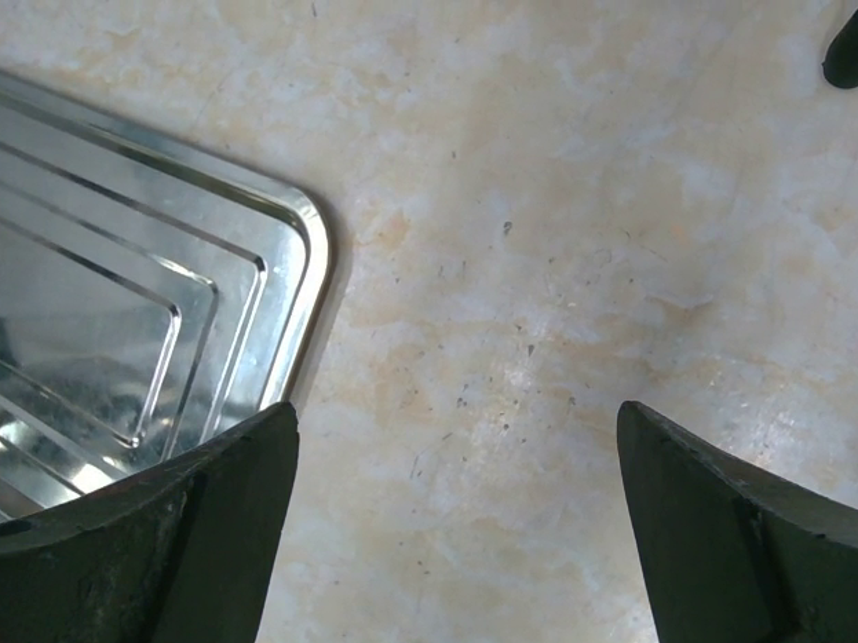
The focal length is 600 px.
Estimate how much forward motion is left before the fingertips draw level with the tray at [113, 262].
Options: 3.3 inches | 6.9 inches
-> 6.9 inches
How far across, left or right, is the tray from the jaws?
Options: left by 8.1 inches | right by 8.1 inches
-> left by 8.1 inches
